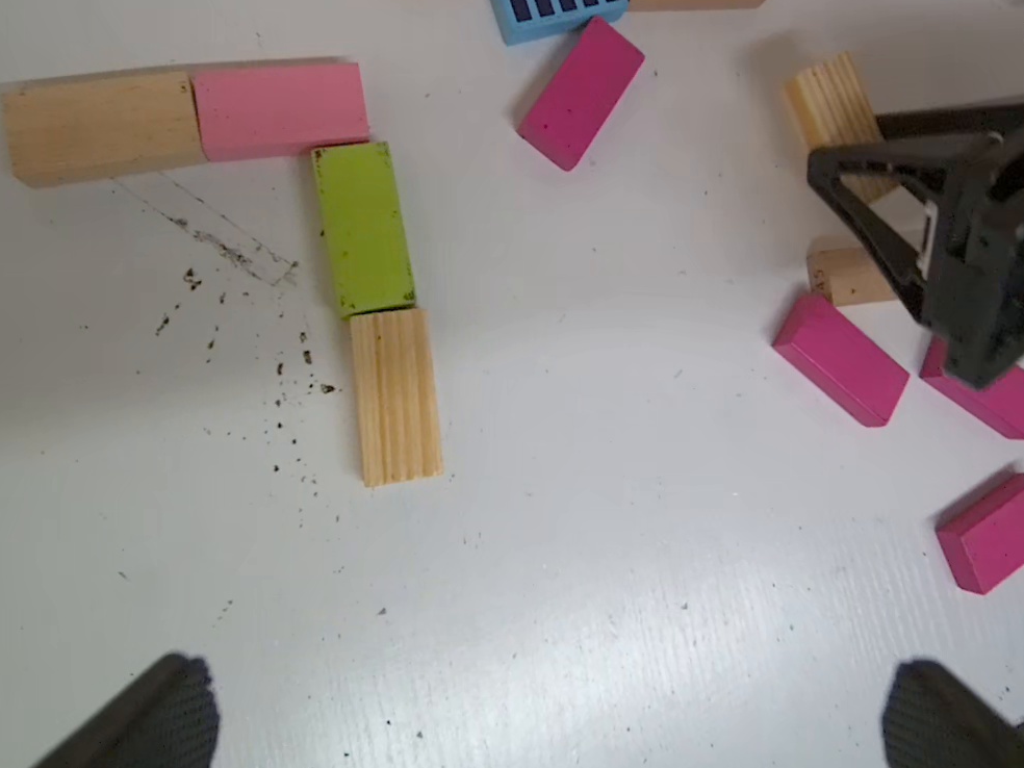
how long the lime green block @ (352, 168) in real life
Roughly is fine. Write numbers in words.
sixty millimetres
How wide does the plain wood block @ (386, 337) measure? Roughly is fine. Write numbers in words.
twenty-eight millimetres
Give an estimate of the distance between the pink block @ (823, 341) and the lime green block @ (352, 168). Roughly is fine. Write numbers in words.
two hundred twelve millimetres
I'm about to grab the lime green block @ (352, 168). How wide is it? Roughly is fine. Write numbers in words.
twenty-nine millimetres
Which one is closer to the lens, the plain wood block @ (386, 337) or the pink block @ (823, 341), in this image?
the plain wood block
